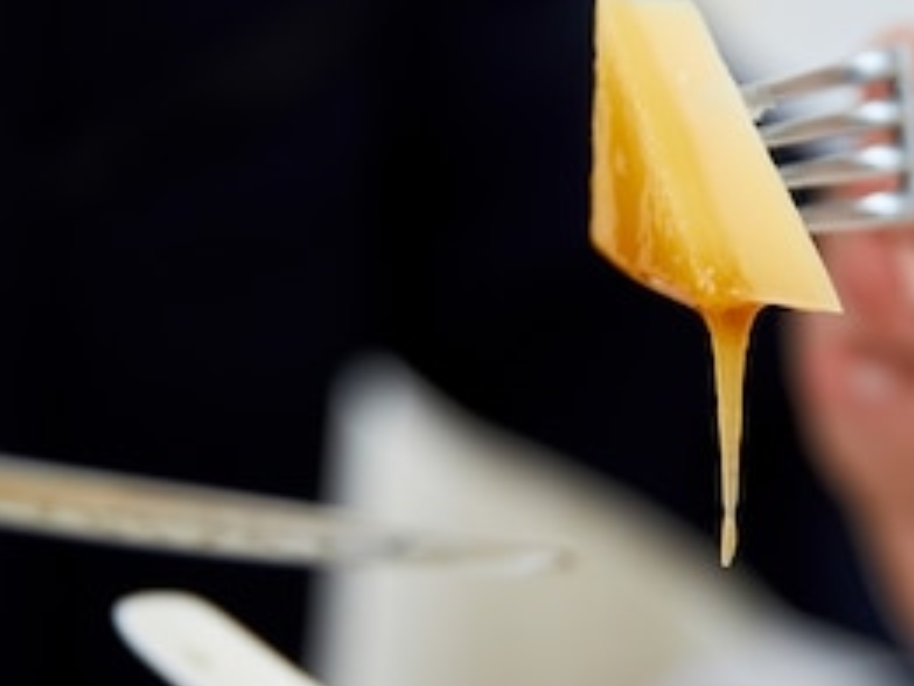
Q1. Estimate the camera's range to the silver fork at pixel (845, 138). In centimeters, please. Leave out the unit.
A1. 56.2

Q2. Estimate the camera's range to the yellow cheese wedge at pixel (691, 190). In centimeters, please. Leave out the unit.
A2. 45.5

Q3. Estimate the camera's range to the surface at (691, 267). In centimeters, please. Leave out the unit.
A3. 45.4

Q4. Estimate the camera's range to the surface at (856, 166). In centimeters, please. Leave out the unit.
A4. 54.8

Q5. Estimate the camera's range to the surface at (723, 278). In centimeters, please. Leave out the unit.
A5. 45.4

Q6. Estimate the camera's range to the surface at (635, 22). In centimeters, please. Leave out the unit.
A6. 45.9

